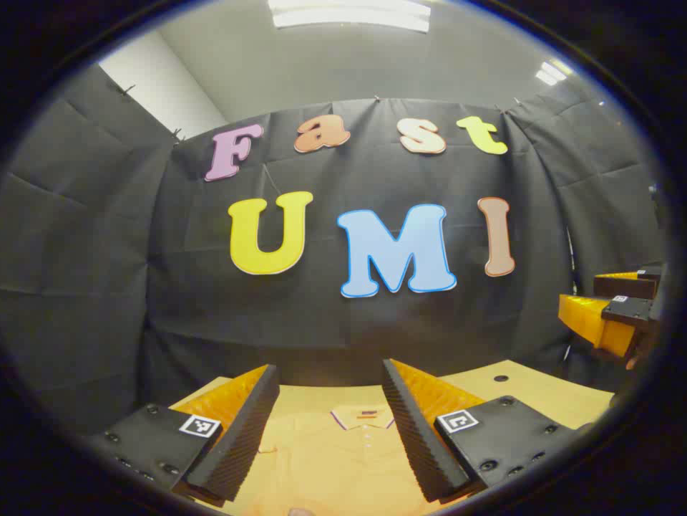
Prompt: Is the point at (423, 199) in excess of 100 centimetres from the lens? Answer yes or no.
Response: No.

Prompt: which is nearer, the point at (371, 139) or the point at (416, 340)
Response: The point at (416, 340).

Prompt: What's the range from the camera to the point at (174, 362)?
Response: 71.6 centimetres.

